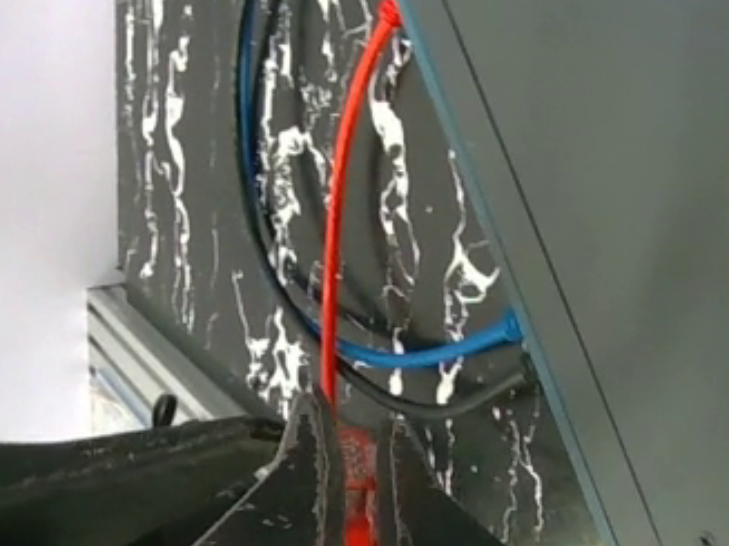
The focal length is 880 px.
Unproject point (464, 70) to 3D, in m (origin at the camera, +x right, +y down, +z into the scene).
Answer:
(0.030, -0.060, 0.264)

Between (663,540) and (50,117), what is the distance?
56.9 centimetres

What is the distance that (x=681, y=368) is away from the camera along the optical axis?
0.698 ft

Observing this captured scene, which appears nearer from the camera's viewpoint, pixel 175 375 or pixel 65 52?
pixel 175 375

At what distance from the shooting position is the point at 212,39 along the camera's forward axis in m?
0.491

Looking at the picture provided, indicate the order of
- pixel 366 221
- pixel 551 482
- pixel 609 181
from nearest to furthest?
pixel 609 181 → pixel 551 482 → pixel 366 221

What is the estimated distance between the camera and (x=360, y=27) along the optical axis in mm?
378

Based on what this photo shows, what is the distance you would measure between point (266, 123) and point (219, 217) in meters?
0.082

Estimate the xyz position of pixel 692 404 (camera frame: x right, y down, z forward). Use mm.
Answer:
(80, 32, 211)

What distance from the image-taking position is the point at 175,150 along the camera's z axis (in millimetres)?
554

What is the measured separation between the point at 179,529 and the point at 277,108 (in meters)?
0.288

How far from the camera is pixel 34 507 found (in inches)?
6.28

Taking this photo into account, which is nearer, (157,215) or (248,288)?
(248,288)

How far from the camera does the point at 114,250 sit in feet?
2.240

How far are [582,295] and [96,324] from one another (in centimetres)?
56.4

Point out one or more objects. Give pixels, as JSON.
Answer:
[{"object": "red plug", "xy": [362, 527]}, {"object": "red cable", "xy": [335, 201]}]

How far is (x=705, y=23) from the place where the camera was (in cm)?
19.8

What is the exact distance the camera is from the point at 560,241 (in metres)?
0.241
